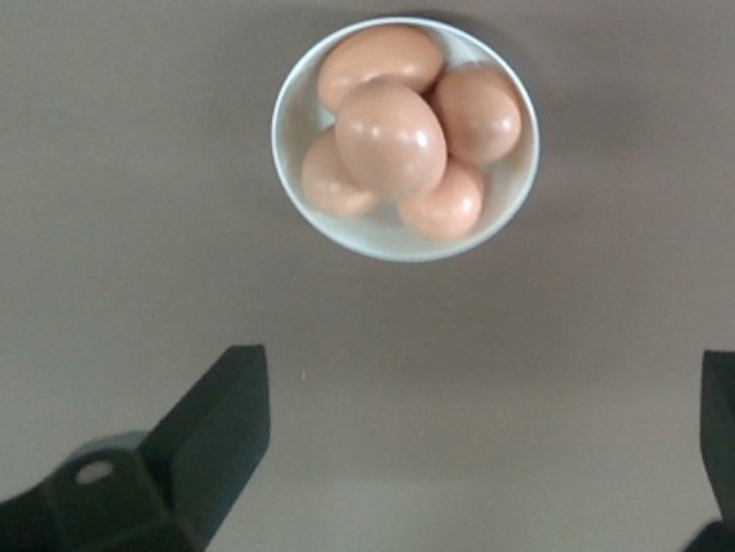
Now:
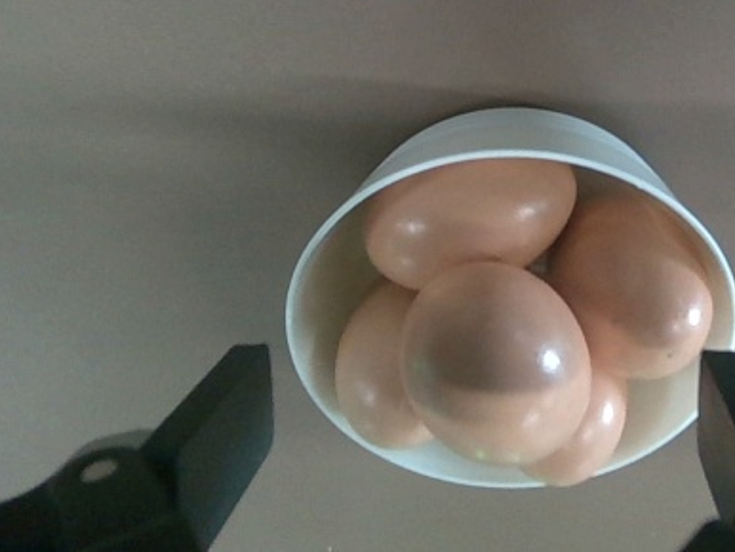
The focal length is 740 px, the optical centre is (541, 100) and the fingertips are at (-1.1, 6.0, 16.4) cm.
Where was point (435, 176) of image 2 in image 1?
[356, 41]
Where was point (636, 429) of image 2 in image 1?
[489, 214]
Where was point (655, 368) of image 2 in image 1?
[488, 154]
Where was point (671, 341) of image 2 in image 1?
[495, 136]
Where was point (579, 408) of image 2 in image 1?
[439, 167]
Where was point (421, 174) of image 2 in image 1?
[348, 41]
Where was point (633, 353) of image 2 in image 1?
[475, 146]
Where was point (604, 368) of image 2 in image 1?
[463, 164]
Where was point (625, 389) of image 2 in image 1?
[479, 182]
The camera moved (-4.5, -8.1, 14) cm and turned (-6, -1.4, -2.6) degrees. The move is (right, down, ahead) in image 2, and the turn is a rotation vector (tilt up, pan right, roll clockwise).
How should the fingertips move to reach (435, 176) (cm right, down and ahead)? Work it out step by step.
In image 1: (356, 41)
Lens distortion: small
With the camera's turn undone = (356, 41) rotated by (6, 1.4, 2.6) degrees = (377, -45)
Shift in y = -45 - 176 = -221 px
Pixels from centre = -45 - 100 = -145 px
Depth = (focal length * move down - pixels from centre * move ahead) / shift = (740 * (-8.1) - (-145) * 14) / (-221) = (-5994 - (-2030)) / (-221) = -3964 / (-221) = 17.9 cm
Right of the camera = (x - centre x) * depth / focal length = (435 - 541) * 17.9 / 740 = -2.6 cm
Down from the camera = (y - centre y) * depth / focal length = (176 - 100) * 17.9 / 740 = 1.8 cm
Offset = (right, down, depth) - fingertips = (-2.6, 1.8, 17.9) - (-1.1, 6.0, 16.4) = (-1.5, -4.2, 1.5) cm
If I closed now, would that point be between the fingertips? no
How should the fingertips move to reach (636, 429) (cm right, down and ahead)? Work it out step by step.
In image 1: (489, 214)
Lens distortion: small
With the camera's turn undone = (489, 214) rotated by (6, 1.4, 2.6) degrees = (504, 134)
Shift in y = 134 - 429 = -295 px
Pixels from centre = 134 - 100 = 34 px
Depth = (focal length * move down - pixels from centre * move ahead) / shift = (740 * (-8.1) - 34 * 14) / (-295) = (-5994 - 476) / (-295) = -6470 / (-295) = 21.9 cm
Right of the camera = (x - centre x) * depth / focal length = (636 - 541) * 21.9 / 740 = 2.8 cm
Down from the camera = (y - centre y) * depth / focal length = (429 - 100) * 21.9 / 740 = 9.7 cm
Offset = (right, down, depth) - fingertips = (2.8, 9.7, 21.9) - (-1.1, 6.0, 16.4) = (3.9, 3.7, 5.5) cm
If I closed now, would that point be between the fingertips? no
